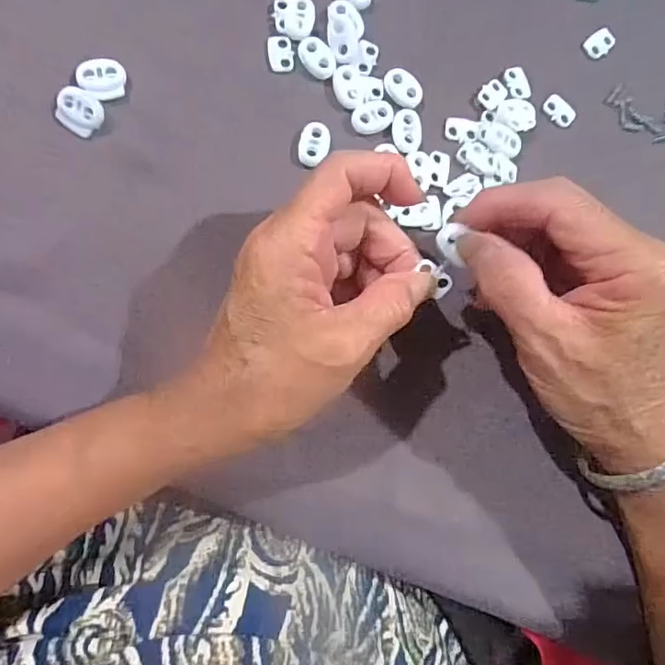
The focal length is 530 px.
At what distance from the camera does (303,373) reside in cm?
19.7

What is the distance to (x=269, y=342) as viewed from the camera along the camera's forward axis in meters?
0.198

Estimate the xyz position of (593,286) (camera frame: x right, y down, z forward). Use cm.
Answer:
(9.9, -1.8, 20.2)

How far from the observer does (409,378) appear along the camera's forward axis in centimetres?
27.4

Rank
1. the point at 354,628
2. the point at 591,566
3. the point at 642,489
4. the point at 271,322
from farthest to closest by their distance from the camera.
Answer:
the point at 591,566
the point at 354,628
the point at 642,489
the point at 271,322

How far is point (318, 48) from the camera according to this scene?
274 mm

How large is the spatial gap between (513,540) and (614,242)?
0.165m

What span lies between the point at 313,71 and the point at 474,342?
0.163 m

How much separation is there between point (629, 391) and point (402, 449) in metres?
0.110

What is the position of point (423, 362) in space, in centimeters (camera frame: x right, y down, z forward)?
(4.7, 1.5, 27.6)

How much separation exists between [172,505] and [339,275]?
6.23 inches

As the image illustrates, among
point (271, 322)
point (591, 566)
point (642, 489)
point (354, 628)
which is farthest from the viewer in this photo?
point (591, 566)

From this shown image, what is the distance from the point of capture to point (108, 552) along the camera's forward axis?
0.886 feet

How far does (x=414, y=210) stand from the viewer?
0.277 metres

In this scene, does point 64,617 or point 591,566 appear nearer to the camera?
point 64,617

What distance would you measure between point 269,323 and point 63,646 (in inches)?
6.56

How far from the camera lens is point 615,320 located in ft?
0.646

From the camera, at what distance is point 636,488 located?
0.222 m

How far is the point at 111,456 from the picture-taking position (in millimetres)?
200

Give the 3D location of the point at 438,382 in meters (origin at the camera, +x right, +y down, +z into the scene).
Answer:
(0.055, 0.026, 0.277)

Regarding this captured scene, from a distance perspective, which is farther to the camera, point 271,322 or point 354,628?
point 354,628

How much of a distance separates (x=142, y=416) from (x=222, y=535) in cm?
9.7

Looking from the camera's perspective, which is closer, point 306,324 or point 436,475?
point 306,324
